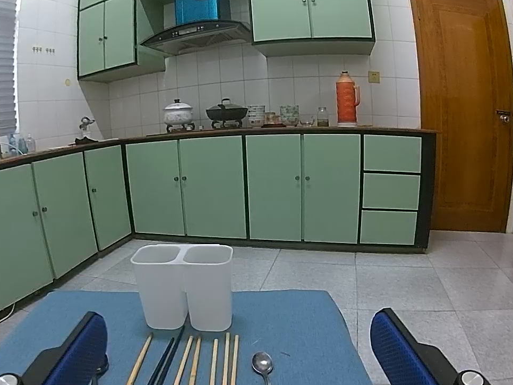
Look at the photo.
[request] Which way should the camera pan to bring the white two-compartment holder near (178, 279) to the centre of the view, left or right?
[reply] left
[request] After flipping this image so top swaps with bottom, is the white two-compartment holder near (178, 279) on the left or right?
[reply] left
